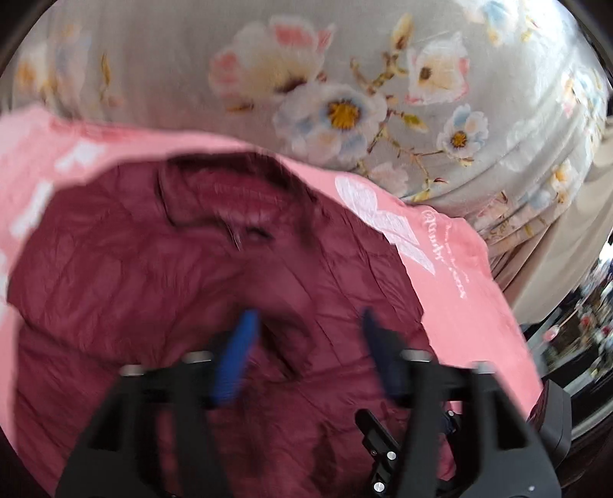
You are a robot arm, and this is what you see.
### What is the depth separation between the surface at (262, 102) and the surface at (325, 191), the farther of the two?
107 mm

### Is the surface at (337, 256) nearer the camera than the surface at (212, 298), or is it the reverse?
the surface at (212, 298)

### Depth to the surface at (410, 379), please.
67 mm

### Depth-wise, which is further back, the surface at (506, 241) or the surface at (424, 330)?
the surface at (506, 241)

